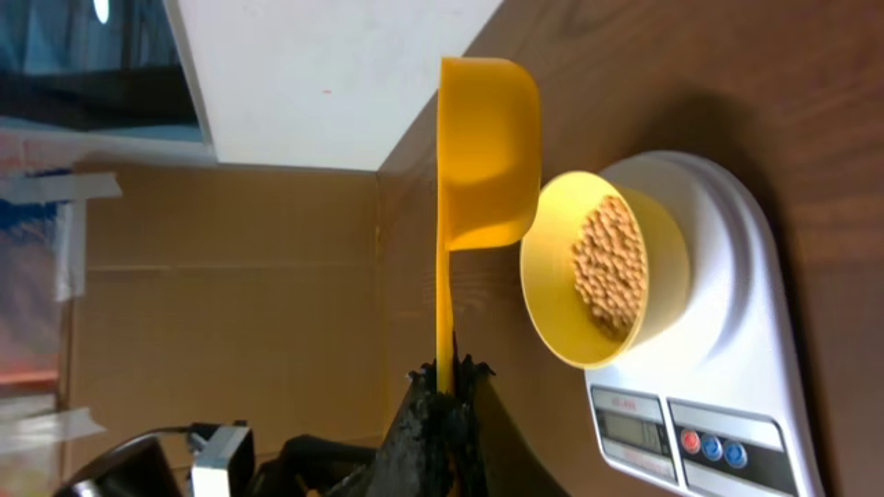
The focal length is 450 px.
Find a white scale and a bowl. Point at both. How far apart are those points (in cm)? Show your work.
White scale: pixel (698, 398), depth ~ 26.4 cm
Bowl: pixel (572, 195), depth ~ 29.4 cm
Gap in the image plane ~ 14.1 cm
Depth gap = 29.4 - 26.4 = 3.0 cm
Distance = sqrt(gap in the image plane**2 + depth gap**2) = sqrt(14.1**2 + 3.0**2) = 14.4 cm
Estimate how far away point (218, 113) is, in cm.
77.1
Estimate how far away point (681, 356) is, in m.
0.267
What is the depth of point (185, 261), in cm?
91.7
